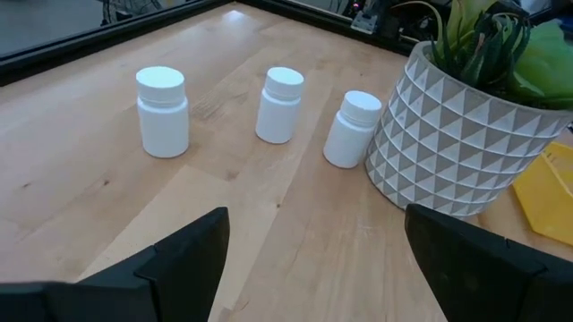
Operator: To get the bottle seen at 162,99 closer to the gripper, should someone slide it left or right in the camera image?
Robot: right
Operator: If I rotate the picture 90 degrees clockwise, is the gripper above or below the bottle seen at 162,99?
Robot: below
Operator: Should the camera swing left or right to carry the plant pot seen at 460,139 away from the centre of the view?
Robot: left
